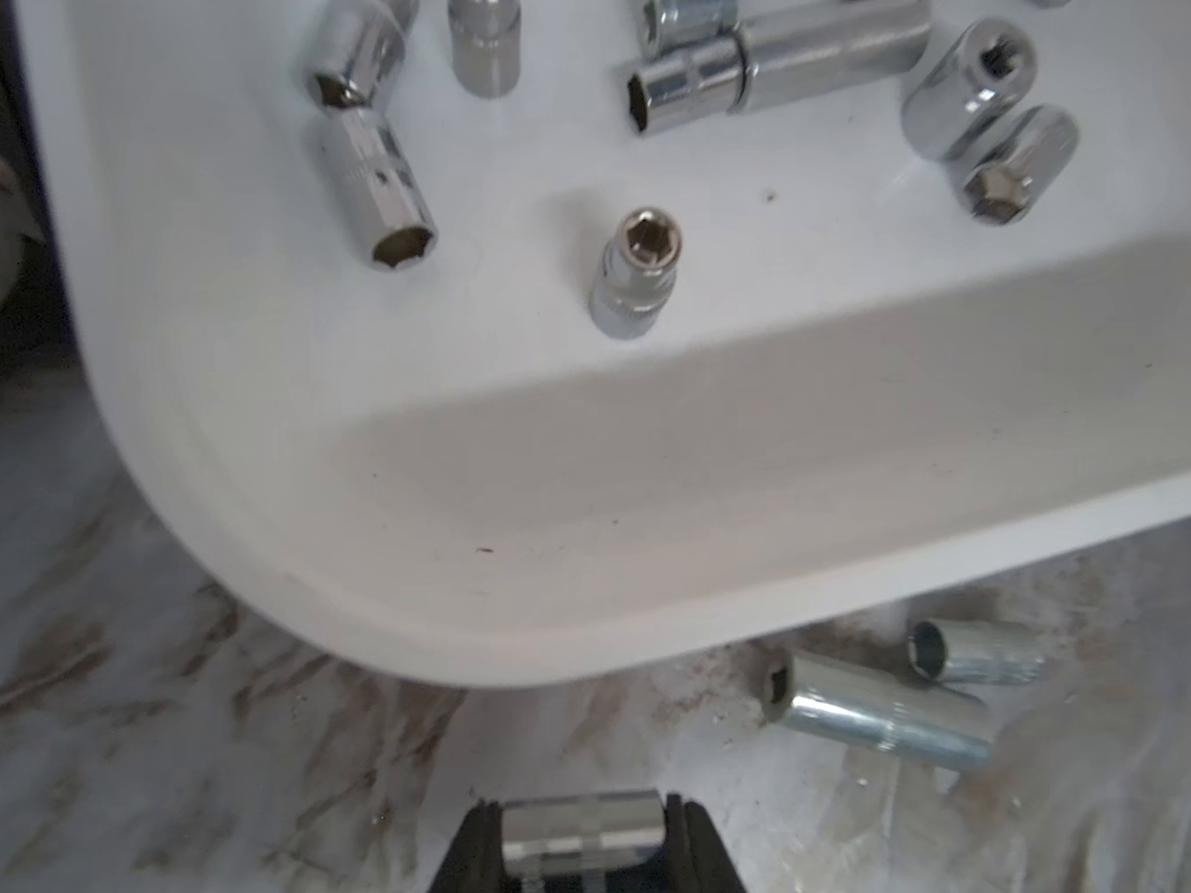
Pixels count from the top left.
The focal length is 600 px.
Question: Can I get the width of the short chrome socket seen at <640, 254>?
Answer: About 15mm.

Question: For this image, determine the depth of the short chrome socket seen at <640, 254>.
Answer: About 118mm.

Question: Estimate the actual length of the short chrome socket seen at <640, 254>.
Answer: About 27mm.

